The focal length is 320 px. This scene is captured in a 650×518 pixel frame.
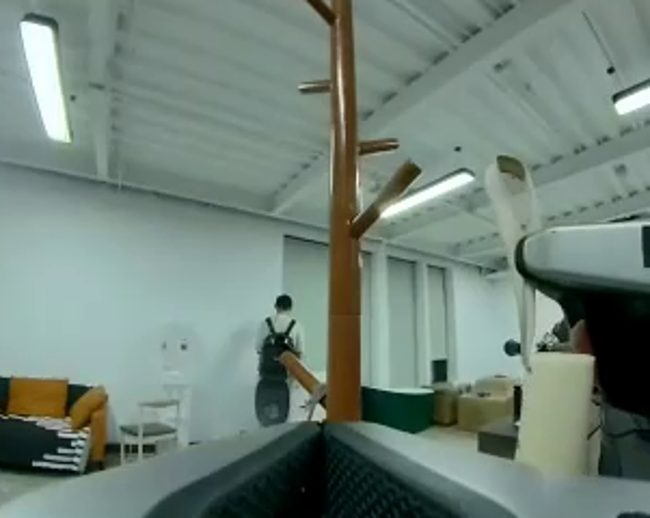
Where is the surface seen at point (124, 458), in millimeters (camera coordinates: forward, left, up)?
(3279, 2498, -2477)

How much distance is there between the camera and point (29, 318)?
3409 millimetres

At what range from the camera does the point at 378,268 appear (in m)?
6.539

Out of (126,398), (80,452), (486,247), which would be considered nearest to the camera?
(80,452)

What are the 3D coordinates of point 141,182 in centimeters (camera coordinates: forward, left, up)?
(427.6, 263.6, 111.5)

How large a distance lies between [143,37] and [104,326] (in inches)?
142.45

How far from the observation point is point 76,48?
2.228 metres

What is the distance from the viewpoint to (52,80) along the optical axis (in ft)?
6.442

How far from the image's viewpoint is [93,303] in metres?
3.926

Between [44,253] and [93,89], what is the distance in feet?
8.287

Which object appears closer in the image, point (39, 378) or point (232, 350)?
point (39, 378)

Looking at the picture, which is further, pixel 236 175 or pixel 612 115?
pixel 236 175

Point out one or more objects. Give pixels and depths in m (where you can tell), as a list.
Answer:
- rack [342,214]: 0.433 m
- handle [553,413]

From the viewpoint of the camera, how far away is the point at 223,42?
2.428 metres

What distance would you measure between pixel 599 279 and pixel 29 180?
5666 mm

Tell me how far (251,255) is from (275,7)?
379.0 cm

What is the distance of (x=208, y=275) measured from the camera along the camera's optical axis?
15.939 feet

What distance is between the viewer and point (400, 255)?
6774 millimetres
